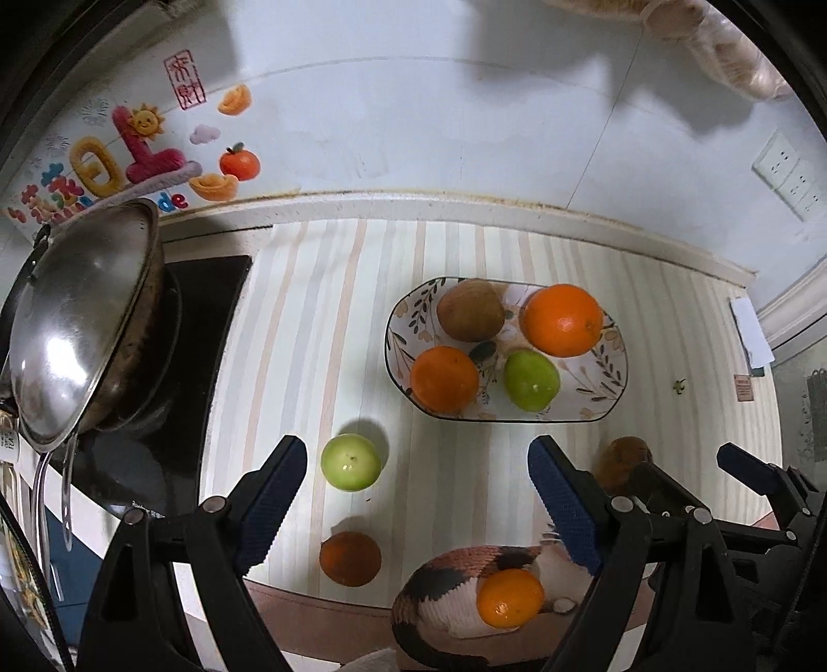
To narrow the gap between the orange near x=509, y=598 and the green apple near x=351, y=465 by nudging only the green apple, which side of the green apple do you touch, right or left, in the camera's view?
Left.
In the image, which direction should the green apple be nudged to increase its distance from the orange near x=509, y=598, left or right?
Left.
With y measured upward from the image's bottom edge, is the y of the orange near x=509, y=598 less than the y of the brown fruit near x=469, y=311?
Yes.
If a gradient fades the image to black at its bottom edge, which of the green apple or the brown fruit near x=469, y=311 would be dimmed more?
The green apple.
